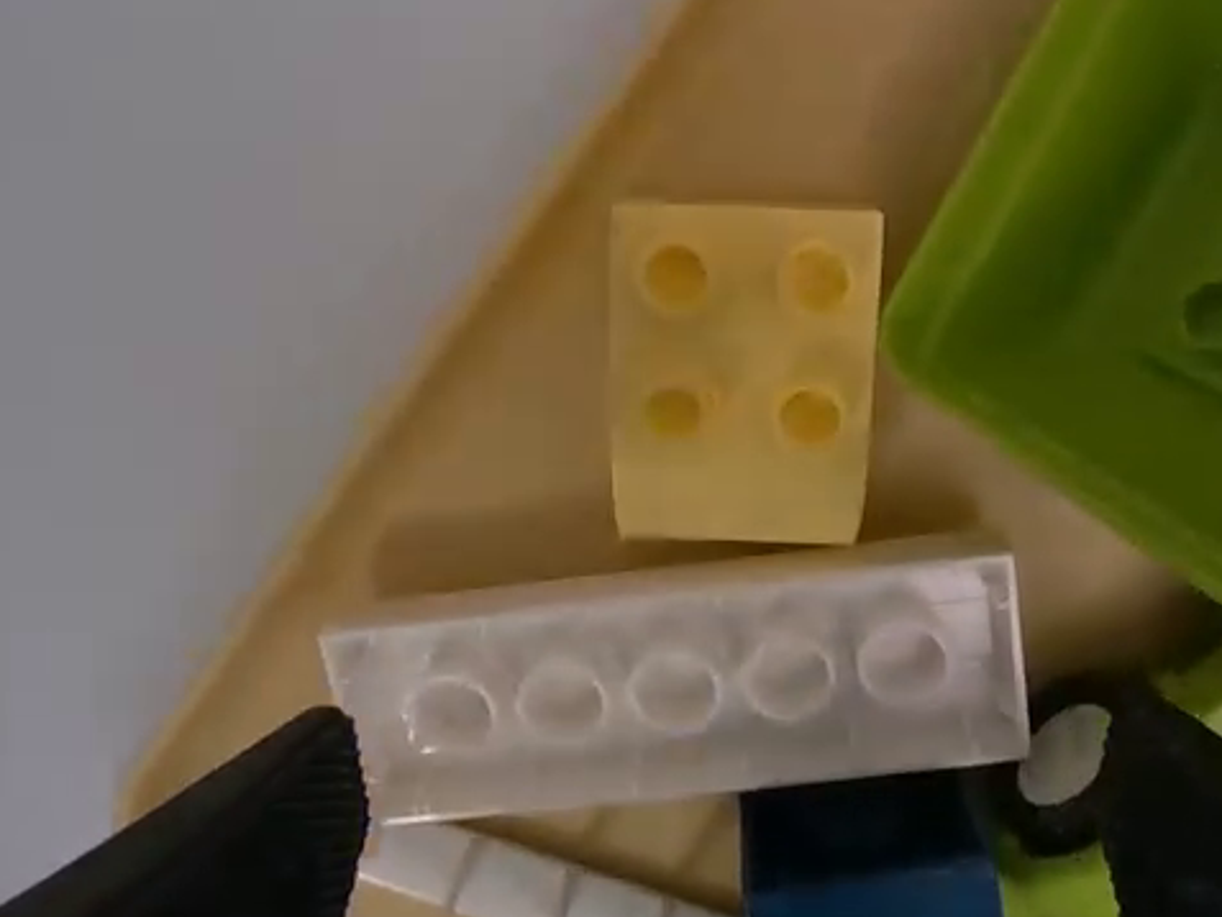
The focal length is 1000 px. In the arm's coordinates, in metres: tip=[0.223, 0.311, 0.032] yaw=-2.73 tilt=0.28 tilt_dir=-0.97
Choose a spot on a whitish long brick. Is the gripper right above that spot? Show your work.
Whitish long brick: at (677, 690)
Going straight down, the gripper lands at: (750, 592)
Offset right in the picture: about -0.010 m
Offset up in the picture: about -0.014 m
Picture right, in the arm's axes = (cos(yaw), sin(yaw)) = (cos(-2.73), sin(-2.73)) = (-0.916, -0.400)
Picture up, in the arm's axes = (-sin(yaw), cos(yaw)) = (0.400, -0.916)
Move = offset right * picture right + offset up * picture up = -0.010 * (-0.916, -0.400) + (-0.014) * (0.400, -0.916) = (0.004, 0.017) m
Goal = tip + move = (0.223, 0.311) + (0.004, 0.017) = (0.227, 0.328) m
Distance to move = sqrt(0.004^2 + 0.017^2) = 0.017 m
Lined up (within 0.02 m)? 0.017 < 0.02, so yes
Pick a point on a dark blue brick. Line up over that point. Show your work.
Dark blue brick: at (874, 900)
Going straight down, the gripper lands at: (750, 592)
Offset right in the picture: about 0.017 m
Offset up in the picture: about -0.036 m
Picture right, in the arm's axes = (cos(yaw), sin(yaw)) = (cos(-2.73), sin(-2.73)) = (-0.916, -0.400)
Picture up, in the arm's axes = (-sin(yaw), cos(yaw)) = (0.400, -0.916)
Move = offset right * picture right + offset up * picture up = 0.017 * (-0.916, -0.400) + (-0.036) * (0.400, -0.916) = (-0.030, 0.026) m
Goal = tip + move = (0.223, 0.311) + (-0.030, 0.026) = (0.193, 0.337) m
Distance to move = sqrt((-0.030)^2 + 0.026^2) = 0.040 m
Already lined up (within 0.02 m)? 0.040 >= 0.02, so no
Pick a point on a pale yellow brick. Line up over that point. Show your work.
Pale yellow brick: at (746, 375)
Going straight down, the gripper lands at: (750, 592)
Offset right in the picture: about -0.001 m
Offset up in the picture: about 0.031 m
Picture right, in the arm's axes = (cos(yaw), sin(yaw)) = (cos(-2.73), sin(-2.73)) = (-0.916, -0.400)
Picture up, in the arm's axes = (-sin(yaw), cos(yaw)) = (0.400, -0.916)
Move = offset right * picture right + offset up * picture up = -0.001 * (-0.916, -0.400) + 0.031 * (0.400, -0.916) = (0.013, -0.028) m
Goal = tip + move = (0.223, 0.311) + (0.013, -0.028) = (0.236, 0.283) m
Distance to move = sqrt(0.013^2 + (-0.028)^2) = 0.031 m
Already lined up (within 0.02 m)? 0.031 >= 0.02, so no
